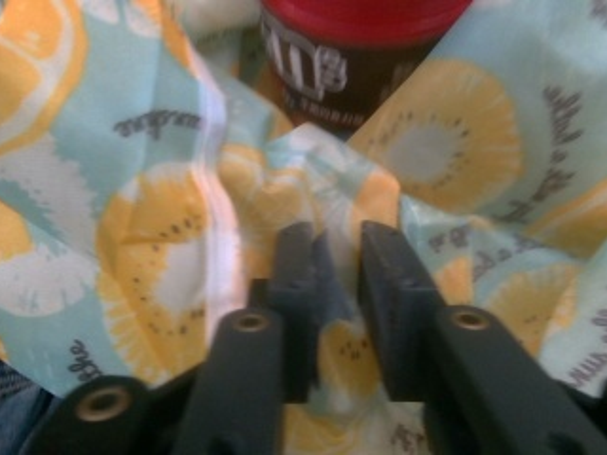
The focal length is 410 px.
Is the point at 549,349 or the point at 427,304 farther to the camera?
the point at 549,349

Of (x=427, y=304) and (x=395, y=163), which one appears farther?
(x=395, y=163)

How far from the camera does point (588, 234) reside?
10.2 cm

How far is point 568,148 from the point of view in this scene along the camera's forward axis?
109mm

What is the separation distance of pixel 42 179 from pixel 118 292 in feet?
0.101

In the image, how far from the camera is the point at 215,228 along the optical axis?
0.294 ft

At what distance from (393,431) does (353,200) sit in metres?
0.054

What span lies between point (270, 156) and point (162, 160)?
0.084 feet

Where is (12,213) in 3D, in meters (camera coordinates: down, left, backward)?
(-0.004, 0.073, -0.102)

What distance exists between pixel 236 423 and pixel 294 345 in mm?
26

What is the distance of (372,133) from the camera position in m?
0.101

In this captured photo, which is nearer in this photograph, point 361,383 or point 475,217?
point 361,383

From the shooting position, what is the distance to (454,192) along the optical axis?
0.108m

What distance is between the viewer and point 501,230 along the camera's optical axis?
110mm

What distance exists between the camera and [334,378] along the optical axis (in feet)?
0.297

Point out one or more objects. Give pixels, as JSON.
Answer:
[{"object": "jar", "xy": [344, 57]}]

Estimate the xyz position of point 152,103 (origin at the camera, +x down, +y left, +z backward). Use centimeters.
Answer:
(-2.7, 3.2, -8.8)

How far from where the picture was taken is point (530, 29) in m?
0.098
